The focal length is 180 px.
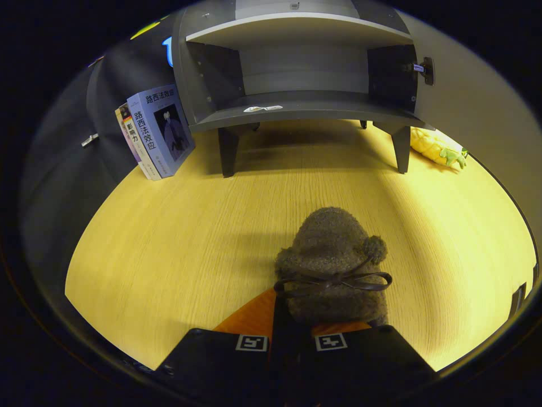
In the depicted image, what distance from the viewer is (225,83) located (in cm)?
30.4

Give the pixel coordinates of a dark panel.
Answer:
(95, 113)

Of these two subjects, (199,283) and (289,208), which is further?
(289,208)

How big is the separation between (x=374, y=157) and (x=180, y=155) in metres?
0.452

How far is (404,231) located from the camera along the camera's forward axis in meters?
0.184

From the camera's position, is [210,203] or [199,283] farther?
[210,203]

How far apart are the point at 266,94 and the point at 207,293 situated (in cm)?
48.8

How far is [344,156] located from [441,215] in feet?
0.697

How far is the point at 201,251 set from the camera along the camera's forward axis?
22.7 centimetres

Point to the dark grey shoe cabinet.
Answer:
(298,107)

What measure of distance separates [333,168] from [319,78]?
0.332m

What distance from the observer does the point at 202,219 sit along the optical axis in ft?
0.892

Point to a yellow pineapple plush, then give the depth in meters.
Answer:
(436, 147), 0.254 meters

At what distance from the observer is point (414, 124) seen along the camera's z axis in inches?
7.15

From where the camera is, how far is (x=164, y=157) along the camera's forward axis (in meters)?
0.361

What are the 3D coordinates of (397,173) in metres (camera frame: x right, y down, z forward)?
(0.215, -0.062, 0.263)

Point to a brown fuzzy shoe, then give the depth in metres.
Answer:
(332, 254), 0.121 metres

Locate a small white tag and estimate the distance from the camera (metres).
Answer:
(257, 108), 0.252 metres

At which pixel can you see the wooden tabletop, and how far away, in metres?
(180, 237), 0.252 metres

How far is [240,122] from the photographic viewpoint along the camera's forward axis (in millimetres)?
236

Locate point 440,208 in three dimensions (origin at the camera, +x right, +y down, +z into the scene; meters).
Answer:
(0.253, 0.005, 0.191)

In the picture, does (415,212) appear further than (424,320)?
Yes

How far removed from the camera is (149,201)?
34.5 centimetres
